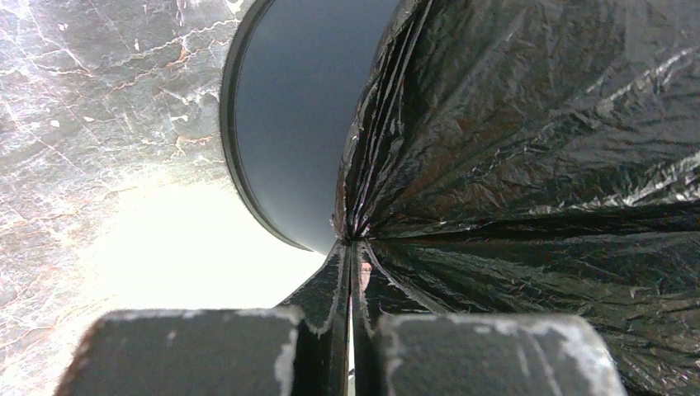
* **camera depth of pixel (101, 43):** 0.18 m.
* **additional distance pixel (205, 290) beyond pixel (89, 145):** 0.06 m.
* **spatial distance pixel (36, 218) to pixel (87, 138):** 0.05 m.
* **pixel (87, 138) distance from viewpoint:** 0.18 m.
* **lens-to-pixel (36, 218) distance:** 0.17 m.
